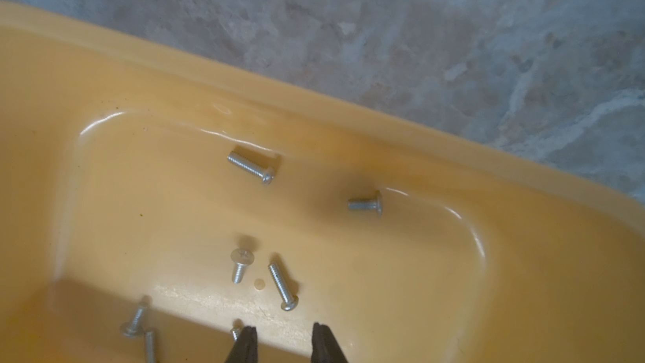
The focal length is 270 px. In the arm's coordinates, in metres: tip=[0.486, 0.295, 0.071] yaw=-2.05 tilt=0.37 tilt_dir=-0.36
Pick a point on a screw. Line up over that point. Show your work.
Screw: at (289, 304)
Spot straight below the gripper: (290, 282)
Gap right in the image ≈ -0.001 m
Gap up in the image ≈ -0.012 m
Image right, in the arm's axes = (cos(yaw), sin(yaw)) = (cos(-2.05), sin(-2.05)) = (-0.461, -0.887)
Image up, in the arm's axes = (-sin(yaw), cos(yaw)) = (0.887, -0.461)
Move = gap right * image right + gap up * image up = -0.001 * (-0.461, -0.887) + (-0.012) * (0.887, -0.461) = (-0.010, 0.006) m
Target = tip + move = (0.486, 0.295) + (-0.010, 0.006) = (0.476, 0.301) m
Length of the move = sqrt((-0.010)^2 + 0.006^2) = 0.012 m
Lined up before moving (within 0.02 m)? 0.012 < 0.02, so yes
